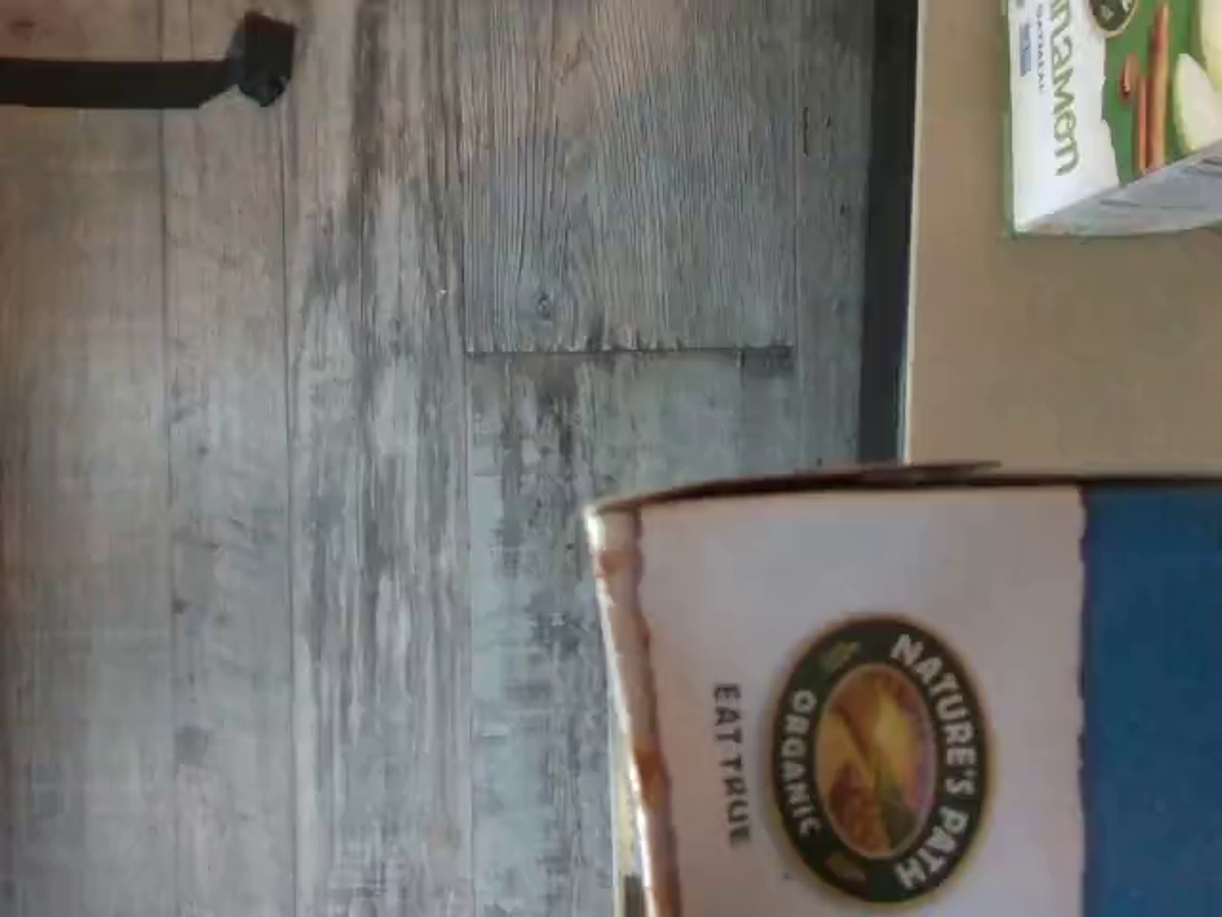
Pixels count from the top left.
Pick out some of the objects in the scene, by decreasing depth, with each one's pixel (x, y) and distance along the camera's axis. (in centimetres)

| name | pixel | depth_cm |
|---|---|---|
| black strap | [258, 62] | 45.4 |
| green and white box | [1116, 119] | 30.3 |

